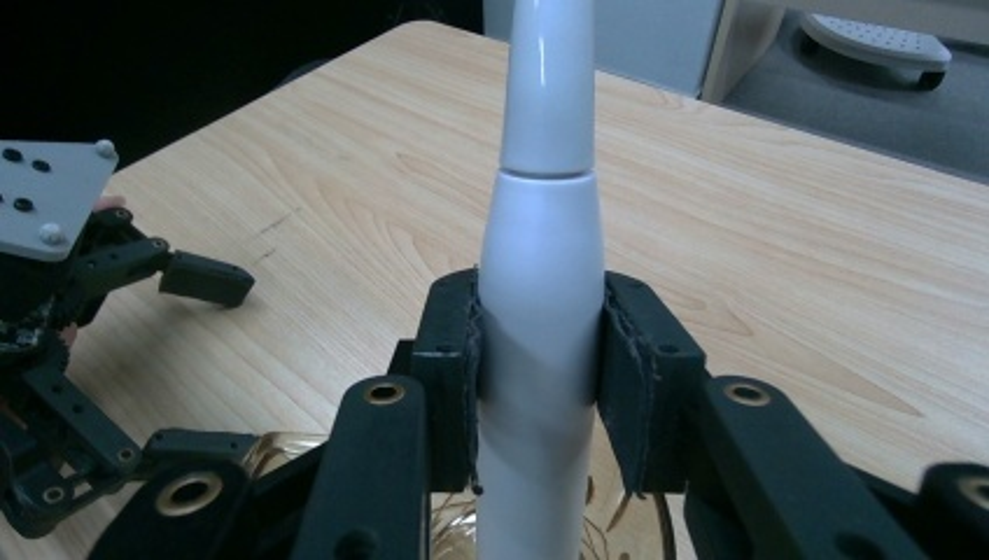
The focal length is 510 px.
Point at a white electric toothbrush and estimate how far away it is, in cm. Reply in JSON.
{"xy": [539, 288], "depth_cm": 8.6}
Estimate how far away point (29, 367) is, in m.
0.175
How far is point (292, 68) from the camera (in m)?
1.447
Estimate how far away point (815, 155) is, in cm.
33.4
